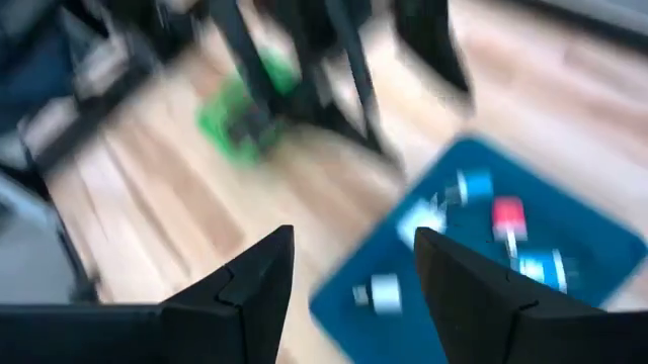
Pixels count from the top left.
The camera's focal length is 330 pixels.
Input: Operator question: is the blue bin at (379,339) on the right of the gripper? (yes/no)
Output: yes
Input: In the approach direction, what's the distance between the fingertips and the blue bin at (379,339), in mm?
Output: 178 millimeters
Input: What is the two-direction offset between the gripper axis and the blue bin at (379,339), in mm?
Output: right 49 millimeters and down 228 millimeters
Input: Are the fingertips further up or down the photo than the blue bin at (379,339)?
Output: up
